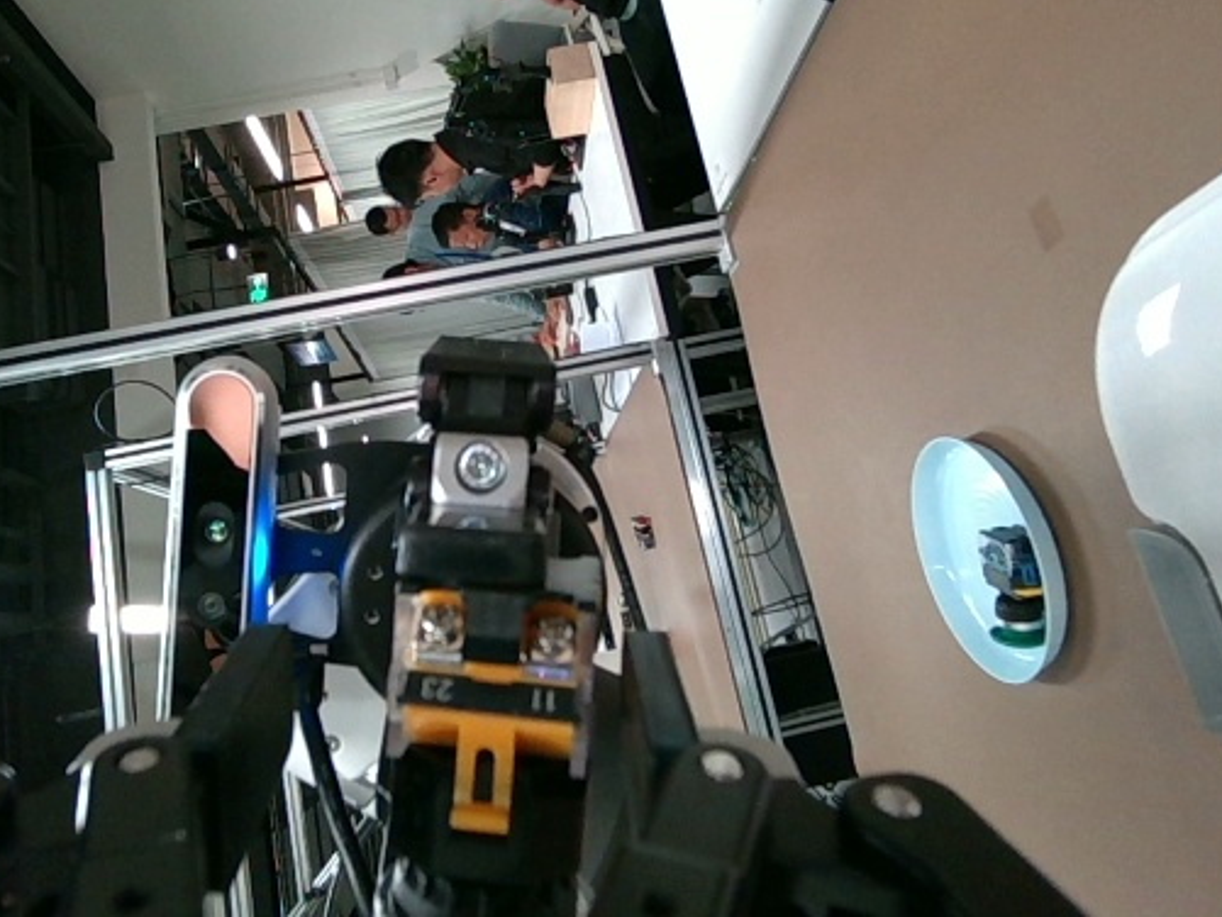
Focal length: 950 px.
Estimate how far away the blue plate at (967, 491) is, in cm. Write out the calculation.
Real size ≈ 18.4 cm
Edges: (942, 440), (1036, 675)
Size in the image = √((1036 - 942)² + (675 - 440)²) = 253 px
Depth = focal length × real size / size in the image = 950 × 18.4 / 253 = 69.1 cm
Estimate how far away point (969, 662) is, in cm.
80.8
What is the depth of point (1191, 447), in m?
0.28
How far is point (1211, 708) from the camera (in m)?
0.30
